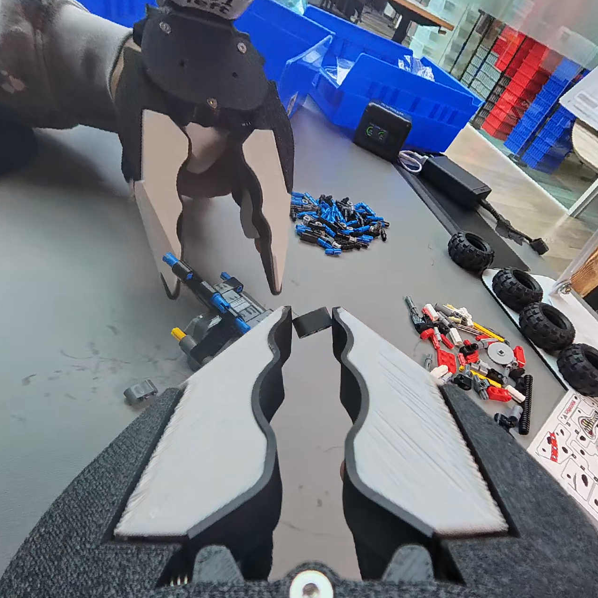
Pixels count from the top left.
The depth of pixel [426, 251] is 45.2 centimetres.
Between pixel [426, 251] and pixel [319, 240], the distance is 15.0 centimetres.
The camera sees pixel [482, 283] at a depth of 44.3 centimetres.
The Euclidean distance from pixel [106, 0] to pixel [503, 26] measures 568.5 centimetres.
The distance from the camera to pixel [587, 358] is 36.0 centimetres.
